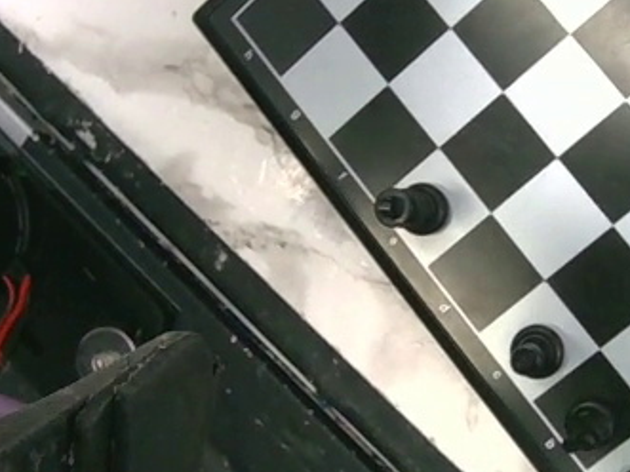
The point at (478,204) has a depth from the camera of twelve inches.
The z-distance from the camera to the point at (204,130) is fourteen inches.
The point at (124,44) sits fifteen inches from the camera.
